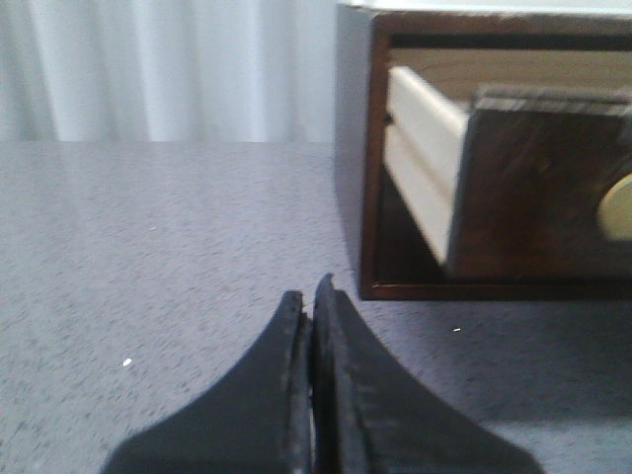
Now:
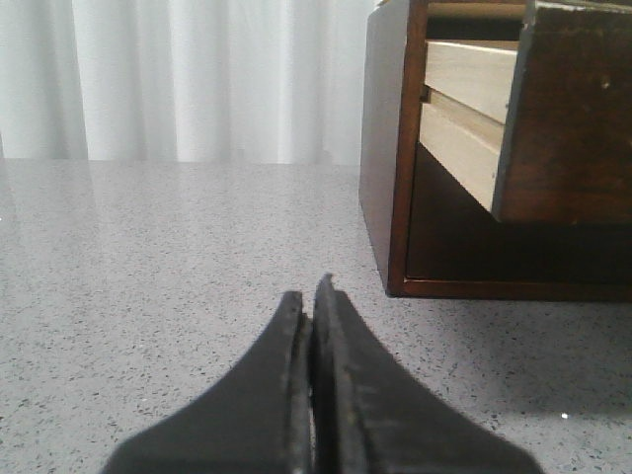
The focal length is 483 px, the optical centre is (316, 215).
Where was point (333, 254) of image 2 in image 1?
[307, 252]
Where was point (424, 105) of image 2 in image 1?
[388, 128]
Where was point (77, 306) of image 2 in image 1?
[62, 320]
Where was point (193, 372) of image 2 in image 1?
[177, 389]
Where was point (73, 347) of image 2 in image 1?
[62, 364]
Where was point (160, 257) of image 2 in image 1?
[140, 260]
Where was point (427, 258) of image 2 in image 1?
[394, 265]
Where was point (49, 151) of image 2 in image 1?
[18, 133]
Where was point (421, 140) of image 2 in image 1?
[385, 162]
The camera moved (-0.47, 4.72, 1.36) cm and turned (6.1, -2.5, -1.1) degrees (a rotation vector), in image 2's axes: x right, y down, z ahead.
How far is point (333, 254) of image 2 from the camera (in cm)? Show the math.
Match in image 1: (307, 252)
Lens distortion: small
With the camera's turn undone = (307, 252) rotated by (-6.1, 2.5, 1.1) degrees = (327, 304)
Parallax in y = 304 - 254 = 50 px
Pixels from centre = 304 - 215 = 89 px
Depth = (focal length * move down - pixels from centre * move ahead) / parallax = (483 * 4.72 - 89 * 1.36) / 50 = (2279.76 - 121.04) / 50 = 2158.72 / 50 = 43.2 cm
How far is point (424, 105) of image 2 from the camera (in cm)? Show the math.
Match in image 1: (388, 128)
Lens distortion: small
With the camera's turn undone = (388, 128) rotated by (-6.1, 2.5, 1.1) degrees = (410, 181)
Parallax in y = 181 - 105 = 76 px
Pixels from centre = 181 - 215 = -34 px
Depth = (focal length * move down - pixels from centre * move ahead) / parallax = (483 * 4.72 - (-34) * 1.36) / 76 = (2279.76 - (-46.24)) / 76 = 2326 / 76 = 30.6 cm
